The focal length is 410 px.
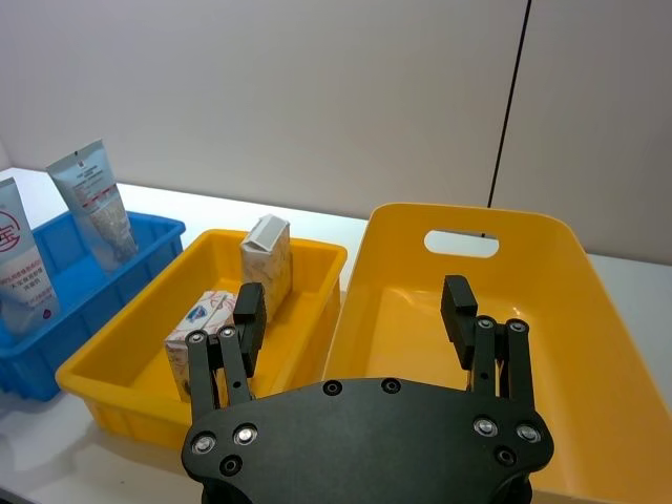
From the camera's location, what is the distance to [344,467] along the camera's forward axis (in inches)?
3.97

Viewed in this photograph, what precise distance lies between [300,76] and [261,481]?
0.578 metres

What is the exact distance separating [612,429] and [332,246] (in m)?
0.300

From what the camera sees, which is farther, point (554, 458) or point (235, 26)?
point (235, 26)

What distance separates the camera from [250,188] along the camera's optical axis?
28.26 inches

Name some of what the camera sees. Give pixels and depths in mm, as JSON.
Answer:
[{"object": "blue bin", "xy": [146, 235], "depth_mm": 530}, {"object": "pale-blue tube", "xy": [96, 200], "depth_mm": 451}, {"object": "red-marked white tube", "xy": [22, 268], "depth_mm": 381}]

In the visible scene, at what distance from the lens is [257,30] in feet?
1.871

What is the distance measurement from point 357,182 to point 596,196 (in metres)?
0.337

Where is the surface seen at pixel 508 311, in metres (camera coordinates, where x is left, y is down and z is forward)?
(-0.201, 0.071, 0.482)

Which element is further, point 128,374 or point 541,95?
point 541,95

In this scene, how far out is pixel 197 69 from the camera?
2.056ft

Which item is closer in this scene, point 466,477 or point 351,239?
point 466,477

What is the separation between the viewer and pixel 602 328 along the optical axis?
32.4 cm

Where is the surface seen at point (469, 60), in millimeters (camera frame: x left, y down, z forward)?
(-166, -239, 514)

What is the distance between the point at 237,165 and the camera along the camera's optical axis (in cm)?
69.9

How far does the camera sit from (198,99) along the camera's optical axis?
2.141 ft

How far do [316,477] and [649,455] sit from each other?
0.256 meters

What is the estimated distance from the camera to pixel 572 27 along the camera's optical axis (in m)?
0.464
